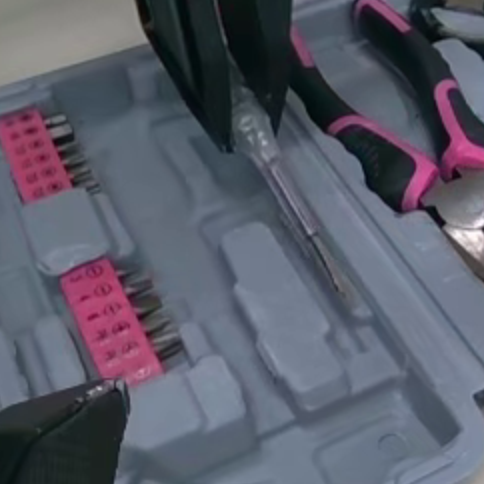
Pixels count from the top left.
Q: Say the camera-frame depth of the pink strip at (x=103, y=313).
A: Roughly 22.6 centimeters.
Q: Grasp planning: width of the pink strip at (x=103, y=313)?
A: I'd estimate 1.6 centimeters.
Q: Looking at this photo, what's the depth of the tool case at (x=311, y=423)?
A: I'd say 22.2 centimeters.
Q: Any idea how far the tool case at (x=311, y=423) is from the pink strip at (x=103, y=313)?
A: Roughly 6.7 centimeters in a straight line.
